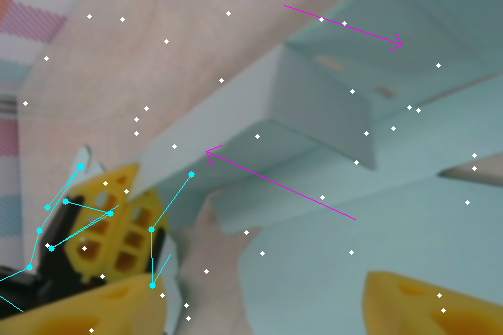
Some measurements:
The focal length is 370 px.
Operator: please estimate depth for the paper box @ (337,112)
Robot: Approx. 0.144 m.
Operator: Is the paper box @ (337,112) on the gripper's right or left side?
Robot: Right.
